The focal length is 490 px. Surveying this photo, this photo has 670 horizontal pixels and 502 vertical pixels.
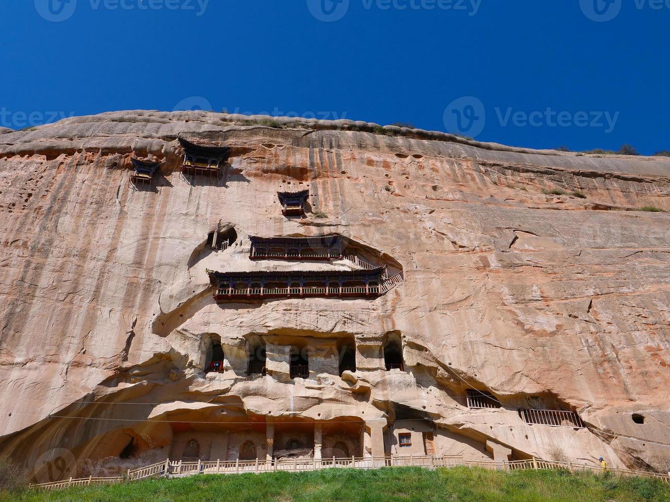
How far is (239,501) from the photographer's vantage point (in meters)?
12.7

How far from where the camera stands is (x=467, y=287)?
833 inches

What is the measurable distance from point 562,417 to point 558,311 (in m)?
4.02

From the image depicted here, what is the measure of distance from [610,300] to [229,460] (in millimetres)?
16091

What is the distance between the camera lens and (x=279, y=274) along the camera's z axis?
22182 mm

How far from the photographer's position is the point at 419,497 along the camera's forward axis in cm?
1318

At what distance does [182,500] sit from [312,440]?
26.4 ft

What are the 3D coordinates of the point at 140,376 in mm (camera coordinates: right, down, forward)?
(-7090, 4556, 17492)

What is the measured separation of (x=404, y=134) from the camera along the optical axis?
32.6 meters

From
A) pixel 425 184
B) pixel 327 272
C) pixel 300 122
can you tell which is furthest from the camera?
pixel 300 122

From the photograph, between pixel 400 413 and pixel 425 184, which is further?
pixel 425 184

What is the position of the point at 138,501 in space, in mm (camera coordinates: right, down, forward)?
(-5071, 6475, 12411)

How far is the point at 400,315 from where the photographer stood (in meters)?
20.8

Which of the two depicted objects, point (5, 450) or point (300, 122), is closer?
point (5, 450)

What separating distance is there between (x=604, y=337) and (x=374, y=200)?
11.9m

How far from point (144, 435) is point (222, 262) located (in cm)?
818

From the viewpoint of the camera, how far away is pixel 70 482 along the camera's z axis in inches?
573

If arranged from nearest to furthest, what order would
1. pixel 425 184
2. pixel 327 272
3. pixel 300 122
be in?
pixel 327 272, pixel 425 184, pixel 300 122

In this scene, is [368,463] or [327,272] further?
[327,272]

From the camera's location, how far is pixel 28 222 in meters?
20.0

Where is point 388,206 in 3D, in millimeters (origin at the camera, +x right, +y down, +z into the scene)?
(2664, -2286, 25464)

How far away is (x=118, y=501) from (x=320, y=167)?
1971cm

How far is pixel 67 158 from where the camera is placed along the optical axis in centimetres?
2436
